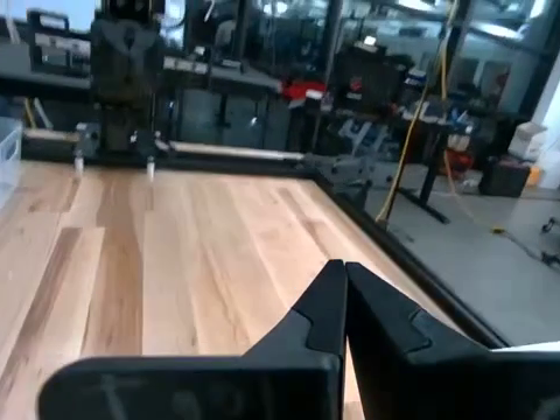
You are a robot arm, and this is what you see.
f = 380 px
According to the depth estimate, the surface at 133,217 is 20.2 in from the camera.
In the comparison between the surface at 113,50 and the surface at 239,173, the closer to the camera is the surface at 113,50.
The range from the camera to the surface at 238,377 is 1.4 in.
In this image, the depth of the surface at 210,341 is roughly 13.0 in.
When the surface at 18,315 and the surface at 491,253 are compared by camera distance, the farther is the surface at 491,253.
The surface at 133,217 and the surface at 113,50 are 8.2 in apart.
